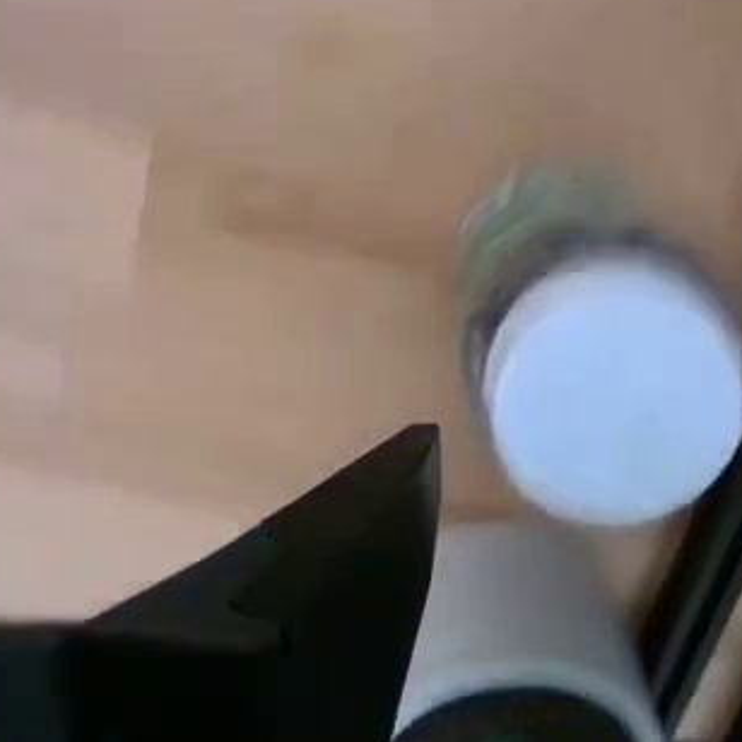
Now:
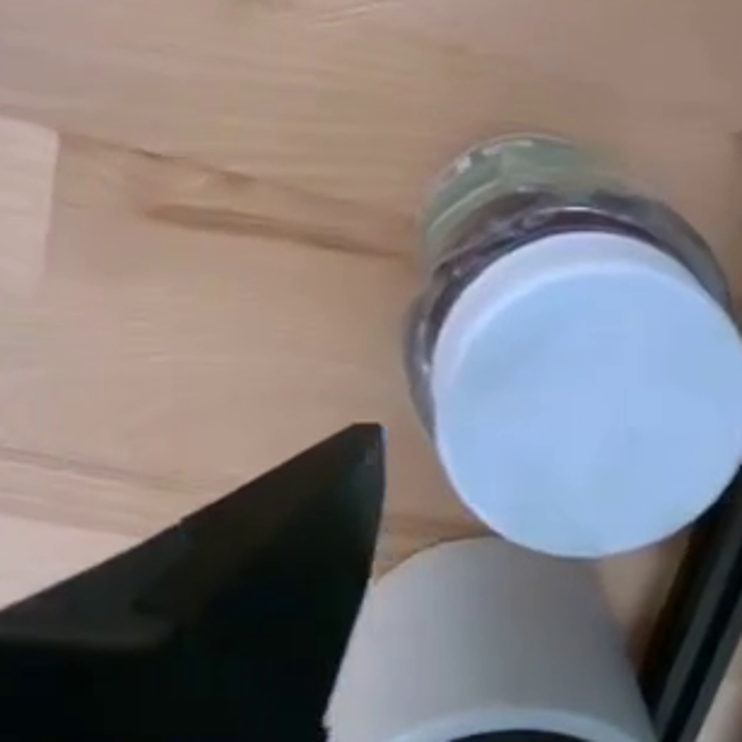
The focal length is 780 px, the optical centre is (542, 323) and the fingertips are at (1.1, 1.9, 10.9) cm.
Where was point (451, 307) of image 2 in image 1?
[501, 322]
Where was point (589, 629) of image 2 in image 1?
[591, 601]
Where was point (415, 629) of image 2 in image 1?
[446, 593]
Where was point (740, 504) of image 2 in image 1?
[736, 494]
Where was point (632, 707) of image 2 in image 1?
[631, 672]
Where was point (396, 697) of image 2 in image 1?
[428, 652]
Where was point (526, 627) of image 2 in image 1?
[541, 597]
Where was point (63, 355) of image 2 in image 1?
[143, 344]
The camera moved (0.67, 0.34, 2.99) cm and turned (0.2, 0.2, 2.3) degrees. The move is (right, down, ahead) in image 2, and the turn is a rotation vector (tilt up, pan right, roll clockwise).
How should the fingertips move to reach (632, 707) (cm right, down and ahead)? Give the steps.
Same point in image 1: (631, 672)
Lens distortion: small
Without the rotation = (631, 672) rotated by (-0.2, -0.2, -2.3) degrees = (642, 671)
Disparity in y = 671 - 707 = -36 px
Pixels from centre = 671 - 323 = 348 px
Depth = (focal length * move down - pixels from centre * move ahead) / disparity = (780 * 0.34 - 348 * 2.99) / (-36) = (265.2 - 1040.52) / (-36) = -775.32 / (-36) = 21.5 cm
Right of the camera = (x - centre x) * depth / focal length = (632 - 542) * 21.5 / 780 = 2.5 cm
Down from the camera = (y - centre y) * depth / focal length = (707 - 323) * 21.5 / 780 = 10.6 cm
Offset = (right, down, depth) - fingertips = (2.5, 10.6, 21.5) - (1.1, 1.9, 10.9) = (1.4, 8.7, 10.6) cm
If I closed now, would that point be between the fingertips? no
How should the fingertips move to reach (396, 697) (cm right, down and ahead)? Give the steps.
Same point in image 1: (428, 652)
Lens distortion: small
Without the rotation = (428, 652) rotated by (-0.2, -0.2, -2.3) degrees = (438, 660)
Disparity in x = 438 - 396 = 42 px
Pixels from centre = 438 - 542 = -104 px
Depth = (focal length * move right - pixels from centre * move ahead) / disparity = (780 * 0.67 - (-104) * 2.99) / 42 = (522.6 - (-310.96)) / 42 = 833.56 / 42 = 19.8 cm
Right of the camera = (x - centre x) * depth / focal length = (396 - 542) * 19.8 / 780 = -3.7 cm
Down from the camera = (y - centre y) * depth / focal length = (697 - 323) * 19.8 / 780 = 9.5 cm
Offset = (right, down, depth) - fingertips = (-3.7, 9.5, 19.8) - (1.1, 1.9, 10.9) = (-4.8, 7.6, 8.9) cm
If I closed now, would that point be between the fingertips? no
